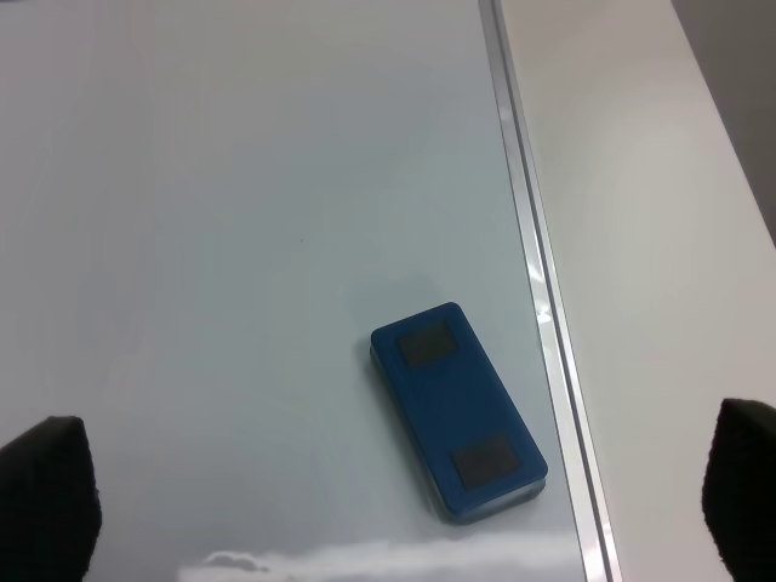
[request] Of the two, the white table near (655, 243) and the board eraser, which is closest to the camera?
[reply] It looks like the board eraser is nearer.
[request] Tell me if the board eraser would slide into a 3 centimeters opening without touching the sides.
[reply] No.
[request] What is the longest dimension of the board eraser (cm)? Roughly is fine.
[reply] It comes to about 11 centimeters.
[request] From this vantage point, how far off is the frame rail (cm)? Roughly is fine.
[reply] I'd say 47 centimeters.
